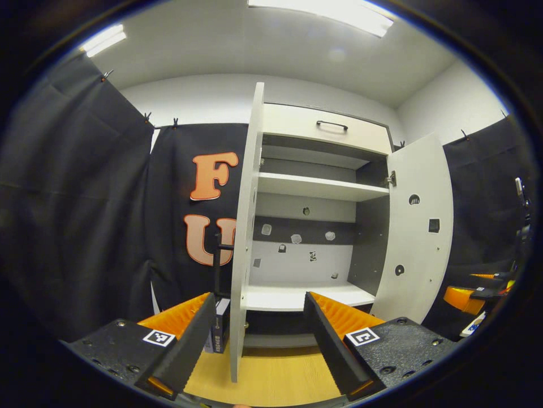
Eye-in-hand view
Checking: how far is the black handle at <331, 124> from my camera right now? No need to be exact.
In camera coordinates, the black handle at <331, 124> has a depth of 54 centimetres.
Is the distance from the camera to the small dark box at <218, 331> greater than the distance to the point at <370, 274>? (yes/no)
no
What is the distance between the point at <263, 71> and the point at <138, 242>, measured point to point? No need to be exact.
The 3D distance between the point at <263, 71> and the point at <138, 242> comes to 186 centimetres.
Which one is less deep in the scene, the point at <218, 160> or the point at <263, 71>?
Between the point at <218, 160> and the point at <263, 71>, the one more in the foreground is the point at <218, 160>.
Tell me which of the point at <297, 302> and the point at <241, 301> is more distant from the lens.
Given the point at <297, 302> and the point at <241, 301>, the farther one from the lens is the point at <297, 302>.
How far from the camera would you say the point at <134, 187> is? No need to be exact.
The photo places the point at <134, 187> at a depth of 87 centimetres.
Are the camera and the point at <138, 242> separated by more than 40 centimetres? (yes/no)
yes
